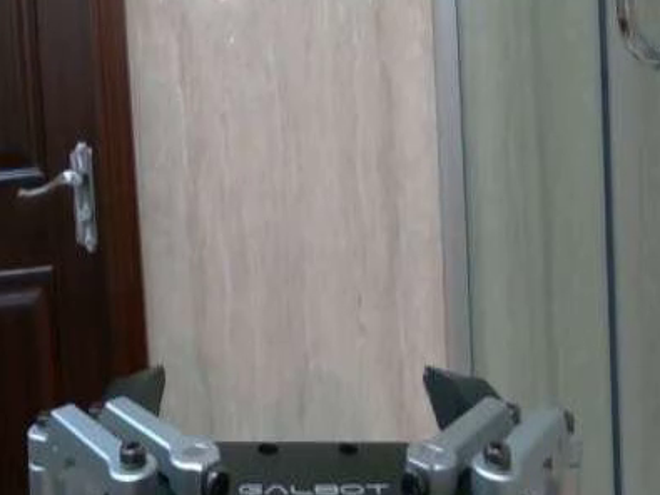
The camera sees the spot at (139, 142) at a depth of 868 mm.
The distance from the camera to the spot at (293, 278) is 923 mm.
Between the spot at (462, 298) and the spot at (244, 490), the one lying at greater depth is the spot at (462, 298).
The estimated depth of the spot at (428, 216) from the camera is 950 mm.
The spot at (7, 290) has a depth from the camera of 948 mm.
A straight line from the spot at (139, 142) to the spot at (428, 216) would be 497 mm long.
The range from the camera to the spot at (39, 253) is 951 mm.
